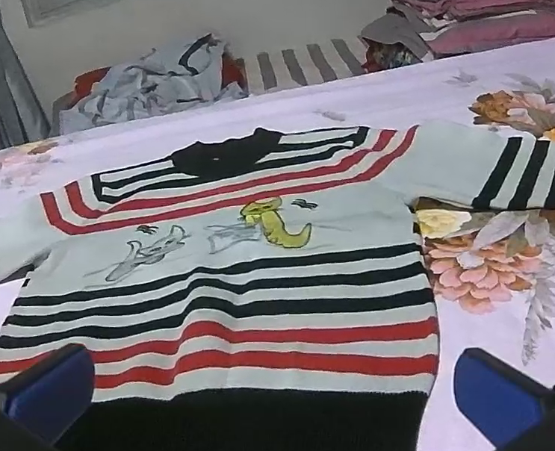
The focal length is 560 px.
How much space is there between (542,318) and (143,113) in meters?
1.489

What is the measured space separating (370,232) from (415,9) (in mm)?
1184

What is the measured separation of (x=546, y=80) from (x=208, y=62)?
4.236 ft

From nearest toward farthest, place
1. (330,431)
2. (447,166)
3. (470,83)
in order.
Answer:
(330,431) → (447,166) → (470,83)

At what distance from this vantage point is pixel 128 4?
6.955 ft

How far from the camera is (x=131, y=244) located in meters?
0.617

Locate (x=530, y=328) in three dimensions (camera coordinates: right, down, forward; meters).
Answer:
(0.201, 0.082, 0.405)

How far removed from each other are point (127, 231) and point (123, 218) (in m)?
0.030

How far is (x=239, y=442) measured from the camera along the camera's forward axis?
0.371 meters

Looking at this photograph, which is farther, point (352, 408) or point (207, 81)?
point (207, 81)

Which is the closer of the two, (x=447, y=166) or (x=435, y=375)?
(x=435, y=375)

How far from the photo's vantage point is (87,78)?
204.9cm

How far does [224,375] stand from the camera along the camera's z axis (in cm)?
42.2

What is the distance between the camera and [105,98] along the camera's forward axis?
1.669 meters

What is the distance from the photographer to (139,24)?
2160 millimetres

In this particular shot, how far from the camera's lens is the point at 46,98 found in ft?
7.440

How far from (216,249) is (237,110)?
1.287 ft

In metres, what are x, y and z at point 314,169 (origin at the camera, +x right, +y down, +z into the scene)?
(0.045, -0.068, 0.668)

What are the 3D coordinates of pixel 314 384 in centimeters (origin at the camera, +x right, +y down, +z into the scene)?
(2.8, 11.8, 40.2)

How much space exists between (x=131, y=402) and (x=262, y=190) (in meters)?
0.315

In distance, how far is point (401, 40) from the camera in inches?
58.84

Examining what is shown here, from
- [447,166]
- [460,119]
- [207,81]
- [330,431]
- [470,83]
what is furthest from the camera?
[207,81]
